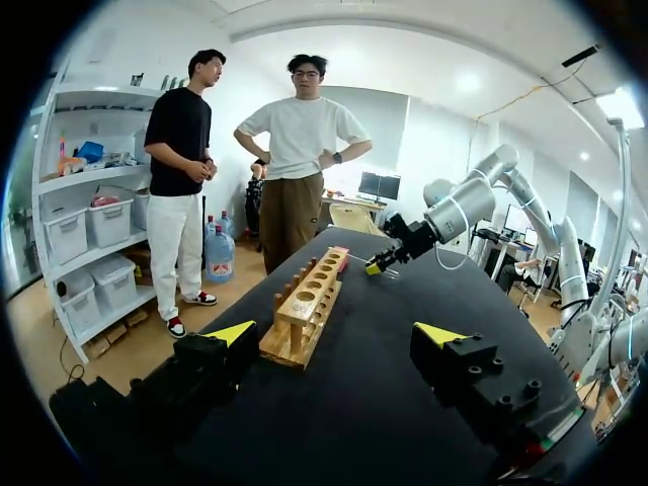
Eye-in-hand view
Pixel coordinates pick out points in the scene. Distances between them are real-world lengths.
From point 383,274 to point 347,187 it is 245.3 cm.
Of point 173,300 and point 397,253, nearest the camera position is point 397,253.
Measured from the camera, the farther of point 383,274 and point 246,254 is point 246,254.
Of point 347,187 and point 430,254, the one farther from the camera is point 347,187.
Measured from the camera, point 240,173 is 241.9 cm away.
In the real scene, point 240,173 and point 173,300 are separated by 188.6 cm, point to point.
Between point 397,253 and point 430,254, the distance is 41.2 cm.
